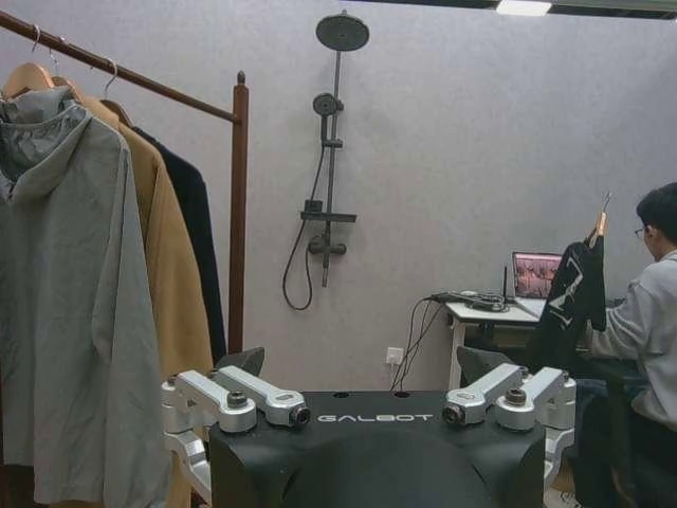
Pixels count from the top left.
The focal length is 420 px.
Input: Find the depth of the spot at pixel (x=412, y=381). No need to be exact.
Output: Roughly 2.2m from the viewpoint.
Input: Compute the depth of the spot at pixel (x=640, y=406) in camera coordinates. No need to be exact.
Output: Around 1.2m.
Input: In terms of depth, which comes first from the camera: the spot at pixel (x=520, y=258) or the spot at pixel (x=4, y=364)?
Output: The spot at pixel (x=4, y=364), it seems.
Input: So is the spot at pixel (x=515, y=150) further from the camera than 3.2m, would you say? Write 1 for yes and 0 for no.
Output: 0
